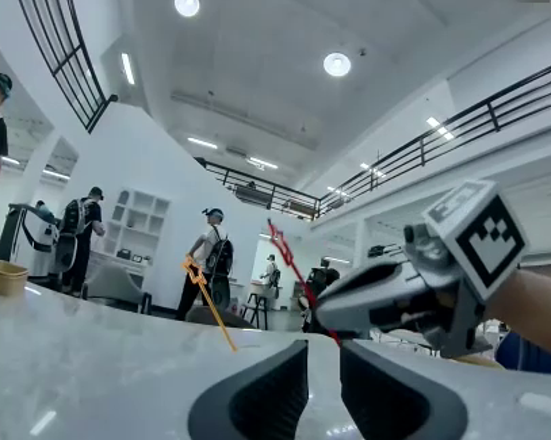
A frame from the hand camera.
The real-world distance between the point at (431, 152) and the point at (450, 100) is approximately 156 centimeters.
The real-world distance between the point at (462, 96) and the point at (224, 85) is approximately 532 centimeters.
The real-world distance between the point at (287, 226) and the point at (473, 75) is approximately 539 centimeters.
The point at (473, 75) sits 212 centimeters from the camera.
